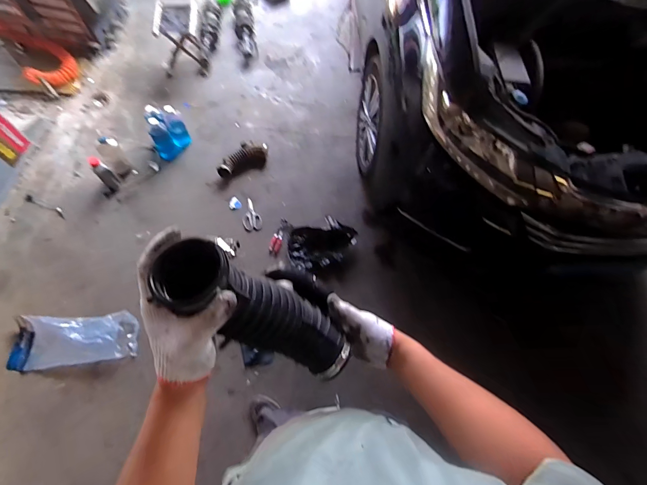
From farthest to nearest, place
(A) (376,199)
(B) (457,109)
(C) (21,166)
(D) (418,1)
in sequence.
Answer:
(C) (21,166) > (A) (376,199) > (D) (418,1) > (B) (457,109)

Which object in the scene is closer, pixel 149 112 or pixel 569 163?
pixel 569 163

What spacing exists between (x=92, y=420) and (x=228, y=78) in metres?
2.020

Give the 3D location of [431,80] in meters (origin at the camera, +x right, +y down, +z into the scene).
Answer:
(0.372, -0.556, 1.139)

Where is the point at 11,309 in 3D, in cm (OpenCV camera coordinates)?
(-140.1, 29.9, 148.6)

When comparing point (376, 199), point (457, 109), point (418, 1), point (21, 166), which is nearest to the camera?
point (457, 109)

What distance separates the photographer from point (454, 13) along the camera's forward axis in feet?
3.788

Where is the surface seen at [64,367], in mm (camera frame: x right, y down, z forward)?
(-1143, 551, 1463)

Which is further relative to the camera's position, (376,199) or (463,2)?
(376,199)

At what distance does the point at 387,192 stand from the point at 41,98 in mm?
2130

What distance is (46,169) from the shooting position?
1.854 m

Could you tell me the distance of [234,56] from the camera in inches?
86.83

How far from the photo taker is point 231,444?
1.422m

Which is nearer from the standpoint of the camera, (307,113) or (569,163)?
(569,163)

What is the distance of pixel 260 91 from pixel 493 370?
6.967 ft

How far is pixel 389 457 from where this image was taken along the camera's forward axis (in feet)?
1.142

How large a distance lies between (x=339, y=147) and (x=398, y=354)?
1.626m

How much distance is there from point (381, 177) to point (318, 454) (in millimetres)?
1324

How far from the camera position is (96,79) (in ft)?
7.093

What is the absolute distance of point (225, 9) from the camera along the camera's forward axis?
7.719ft

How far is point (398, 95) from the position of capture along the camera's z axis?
1.316m

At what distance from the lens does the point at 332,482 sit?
0.327 meters

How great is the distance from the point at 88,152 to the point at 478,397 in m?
2.165
